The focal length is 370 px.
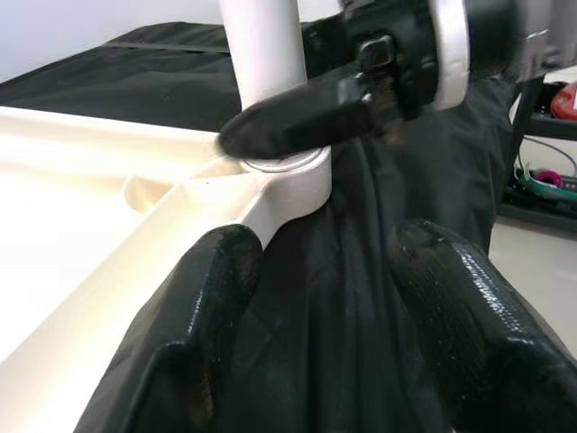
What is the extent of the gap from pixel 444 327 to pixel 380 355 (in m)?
0.110

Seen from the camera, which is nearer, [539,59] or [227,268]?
[227,268]

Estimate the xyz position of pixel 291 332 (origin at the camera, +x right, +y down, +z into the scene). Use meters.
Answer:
(0.001, 0.056, 0.177)

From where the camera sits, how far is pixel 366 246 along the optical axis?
0.684 feet

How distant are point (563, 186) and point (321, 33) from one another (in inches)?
41.55

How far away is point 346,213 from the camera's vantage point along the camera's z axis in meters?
0.228

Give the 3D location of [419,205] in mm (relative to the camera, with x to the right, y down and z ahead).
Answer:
(83, -8, 230)

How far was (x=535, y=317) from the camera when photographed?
0.197 feet

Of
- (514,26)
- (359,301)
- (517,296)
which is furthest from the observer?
(359,301)

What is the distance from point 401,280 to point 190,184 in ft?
0.445

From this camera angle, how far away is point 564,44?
134 millimetres

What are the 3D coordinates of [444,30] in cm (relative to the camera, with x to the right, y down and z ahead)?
(5.8, -7.0, 13.2)

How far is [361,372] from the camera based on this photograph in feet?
0.542

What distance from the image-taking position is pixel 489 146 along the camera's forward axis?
28.0cm

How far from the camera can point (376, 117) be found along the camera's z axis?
0.145 meters

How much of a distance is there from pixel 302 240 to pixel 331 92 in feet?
0.323

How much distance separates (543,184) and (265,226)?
3.378ft

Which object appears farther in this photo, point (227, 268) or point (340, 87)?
point (340, 87)

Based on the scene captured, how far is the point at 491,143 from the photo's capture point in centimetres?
28.4

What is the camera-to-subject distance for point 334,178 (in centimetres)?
25.4

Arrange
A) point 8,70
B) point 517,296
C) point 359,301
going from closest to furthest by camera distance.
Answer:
point 517,296, point 359,301, point 8,70

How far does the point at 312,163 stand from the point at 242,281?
0.385 feet
